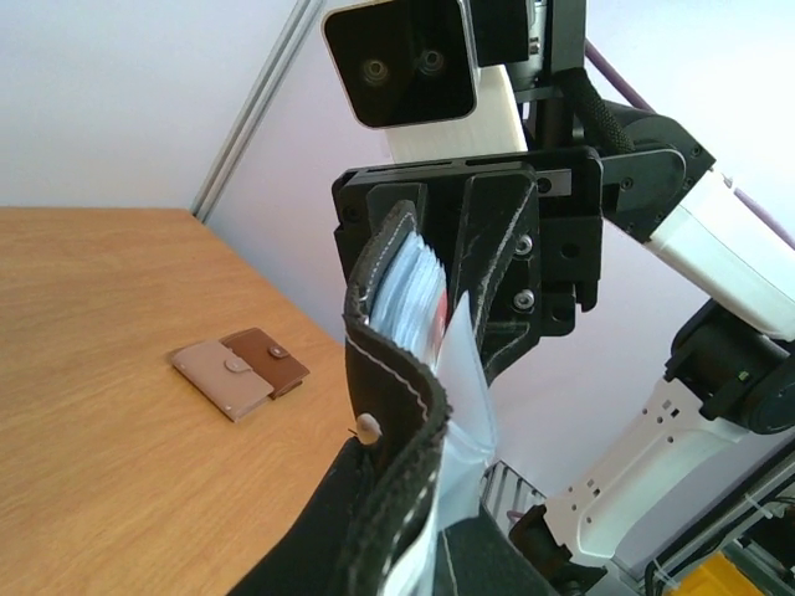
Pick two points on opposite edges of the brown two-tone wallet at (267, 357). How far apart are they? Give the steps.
Physical size ~ 10.9 cm
Edge pixels: (243, 331), (294, 388)
Size in the image = sqrt((294 - 243)**2 + (388 - 331)**2) = 76 px
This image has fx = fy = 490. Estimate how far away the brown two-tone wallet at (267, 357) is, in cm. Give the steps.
Distance = focal length * physical size / size in the image = 490 * 10.9 / 76 = 70.3 cm
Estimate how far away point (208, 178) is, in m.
0.908
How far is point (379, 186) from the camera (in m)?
0.171
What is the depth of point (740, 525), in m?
0.710
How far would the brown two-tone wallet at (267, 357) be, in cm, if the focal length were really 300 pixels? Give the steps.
Distance = focal length * physical size / size in the image = 300 * 10.9 / 76 = 43.0 cm
